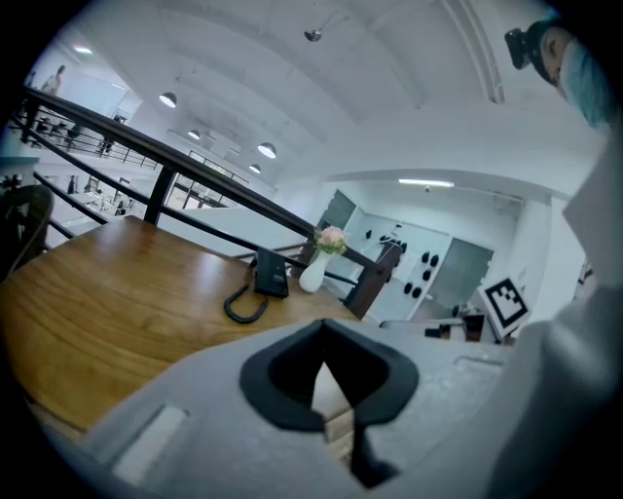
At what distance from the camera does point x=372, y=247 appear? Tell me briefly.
The distance between the lens and point x=372, y=247 is 4.31 metres.
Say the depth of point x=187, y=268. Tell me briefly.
The depth of point x=187, y=268 is 0.41 metres.
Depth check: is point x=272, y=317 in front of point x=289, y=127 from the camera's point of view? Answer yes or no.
yes
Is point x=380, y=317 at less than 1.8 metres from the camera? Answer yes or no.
no
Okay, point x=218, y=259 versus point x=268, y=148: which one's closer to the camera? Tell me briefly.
Between point x=218, y=259 and point x=268, y=148, the one that comes first in depth is point x=218, y=259.
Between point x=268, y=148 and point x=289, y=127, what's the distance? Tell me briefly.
Point x=268, y=148 and point x=289, y=127 are 0.98 metres apart.
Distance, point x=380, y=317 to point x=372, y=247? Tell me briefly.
The actual distance between point x=380, y=317 and point x=372, y=247 is close to 2.04 metres.
